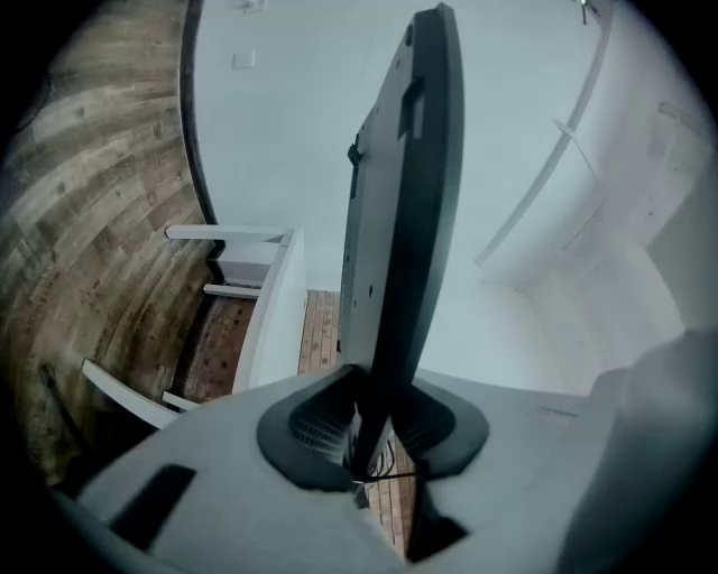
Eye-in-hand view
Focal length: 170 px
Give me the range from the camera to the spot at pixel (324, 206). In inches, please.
26.0 in
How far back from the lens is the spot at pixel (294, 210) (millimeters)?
671 mm
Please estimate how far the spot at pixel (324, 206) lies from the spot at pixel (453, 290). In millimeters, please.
1016 mm
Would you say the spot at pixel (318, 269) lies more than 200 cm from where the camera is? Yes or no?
No
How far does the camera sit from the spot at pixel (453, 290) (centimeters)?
113.5 cm
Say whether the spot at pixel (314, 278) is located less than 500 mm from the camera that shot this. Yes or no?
No
